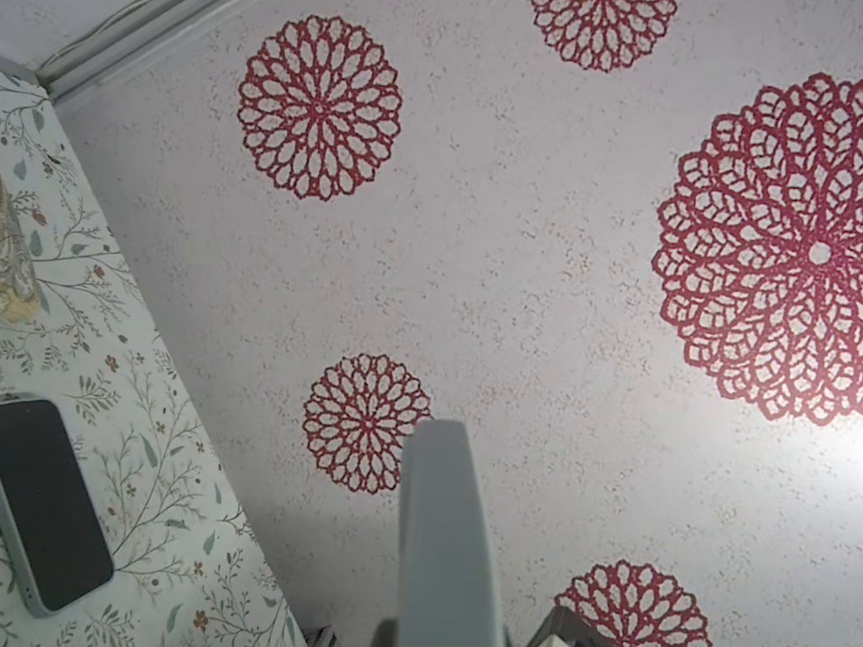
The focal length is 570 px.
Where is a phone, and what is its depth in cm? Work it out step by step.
Position in the image: (14, 425)
Opposite edges: (3, 396), (75, 599)
Size in pixels = √((75 − 3)² + (599 − 396)²) = 215 px
Physical size ≈ 14.9 cm
Depth = focal length × physical size ÷ size in pixels = 570 × 14.9 ÷ 215 = 39.5 cm
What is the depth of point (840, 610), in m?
0.699
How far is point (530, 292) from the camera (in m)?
0.700
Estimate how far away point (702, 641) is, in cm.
71.3
